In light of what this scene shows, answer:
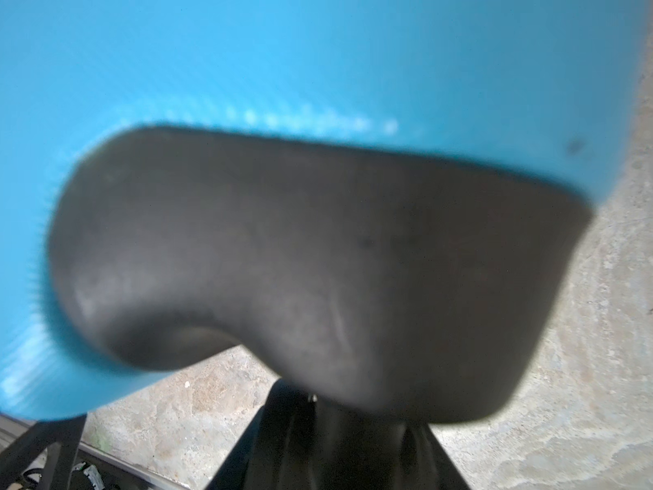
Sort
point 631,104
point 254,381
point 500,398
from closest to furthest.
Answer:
point 500,398
point 631,104
point 254,381

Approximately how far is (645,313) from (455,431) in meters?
0.158

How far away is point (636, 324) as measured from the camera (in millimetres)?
186

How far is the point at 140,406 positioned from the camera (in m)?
0.365

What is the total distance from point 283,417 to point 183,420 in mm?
368

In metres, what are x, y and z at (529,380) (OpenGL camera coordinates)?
(0.160, -0.100, -0.208)

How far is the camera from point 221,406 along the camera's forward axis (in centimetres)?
31.5

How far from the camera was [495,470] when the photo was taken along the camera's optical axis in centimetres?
21.8

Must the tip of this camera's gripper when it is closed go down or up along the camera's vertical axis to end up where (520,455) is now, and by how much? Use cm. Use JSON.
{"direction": "down", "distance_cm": 10.4}

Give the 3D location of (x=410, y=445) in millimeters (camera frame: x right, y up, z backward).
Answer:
(20, -43, -60)

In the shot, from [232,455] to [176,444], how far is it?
38.6 centimetres

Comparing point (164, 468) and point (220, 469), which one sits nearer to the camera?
point (220, 469)

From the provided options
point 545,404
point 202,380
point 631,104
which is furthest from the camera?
point 202,380

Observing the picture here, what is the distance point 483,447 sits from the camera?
22.0 cm

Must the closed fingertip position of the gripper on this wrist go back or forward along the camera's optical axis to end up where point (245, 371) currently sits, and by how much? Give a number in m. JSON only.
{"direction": "forward", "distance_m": 0.211}

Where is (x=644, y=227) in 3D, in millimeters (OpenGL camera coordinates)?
(215, 11, -184)

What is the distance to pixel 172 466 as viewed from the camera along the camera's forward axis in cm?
34.8

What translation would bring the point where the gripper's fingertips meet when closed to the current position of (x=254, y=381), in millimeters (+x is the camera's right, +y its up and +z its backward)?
(-80, -86, -207)

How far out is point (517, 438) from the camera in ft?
0.694

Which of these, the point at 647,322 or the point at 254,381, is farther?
the point at 254,381

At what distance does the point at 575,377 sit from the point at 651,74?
0.651 feet

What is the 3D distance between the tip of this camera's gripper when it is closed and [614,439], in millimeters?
247

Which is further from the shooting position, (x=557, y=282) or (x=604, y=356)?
(x=604, y=356)

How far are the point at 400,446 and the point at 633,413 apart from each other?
25.1 centimetres

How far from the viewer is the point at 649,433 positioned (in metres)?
0.184

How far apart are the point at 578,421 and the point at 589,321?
73 mm

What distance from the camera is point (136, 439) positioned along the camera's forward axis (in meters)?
0.371
